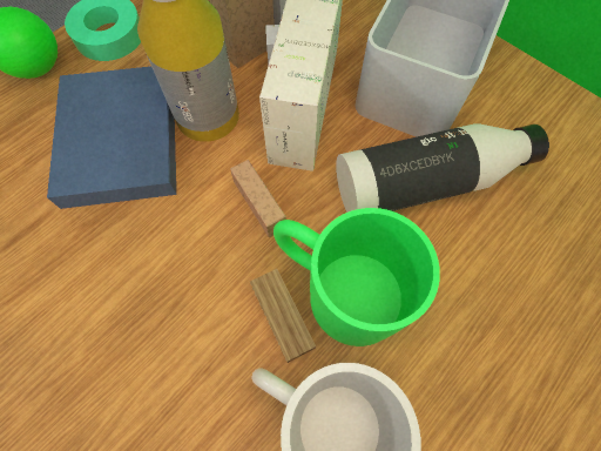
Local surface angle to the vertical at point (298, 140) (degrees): 0 deg
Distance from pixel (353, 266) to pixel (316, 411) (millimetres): 102 millimeters
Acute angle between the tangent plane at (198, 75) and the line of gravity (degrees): 0 deg
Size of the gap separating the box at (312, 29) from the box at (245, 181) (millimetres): 16 millimeters
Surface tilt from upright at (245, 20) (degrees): 0 deg
